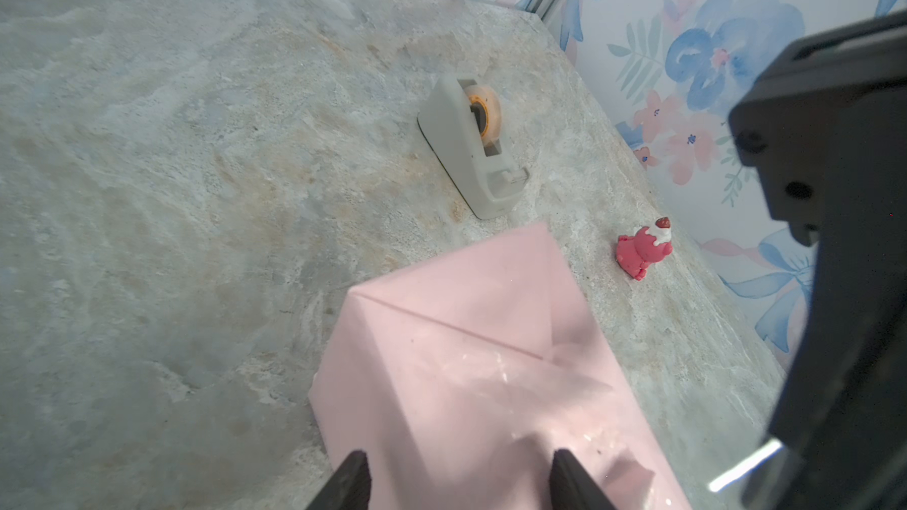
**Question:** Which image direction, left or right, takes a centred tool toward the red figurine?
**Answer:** right

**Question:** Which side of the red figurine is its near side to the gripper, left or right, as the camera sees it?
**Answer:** left

